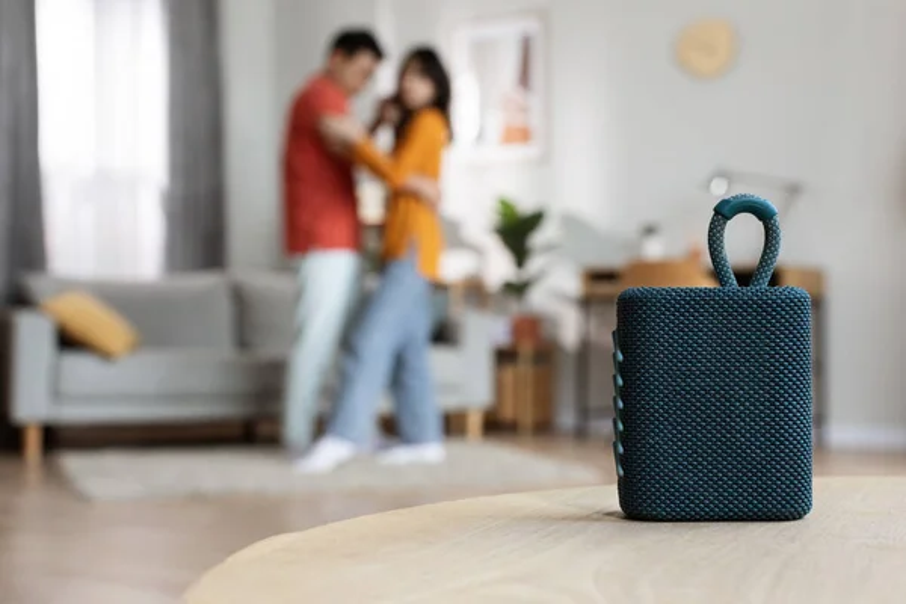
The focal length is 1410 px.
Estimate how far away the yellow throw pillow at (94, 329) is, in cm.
560.5
